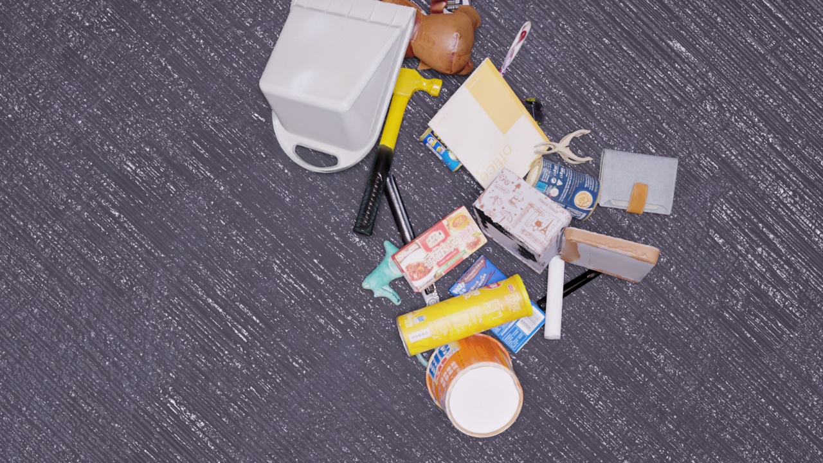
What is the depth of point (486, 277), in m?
0.995
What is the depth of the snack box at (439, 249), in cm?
98.7
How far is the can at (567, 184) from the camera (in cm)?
99.4
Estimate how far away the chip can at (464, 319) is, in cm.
95.7
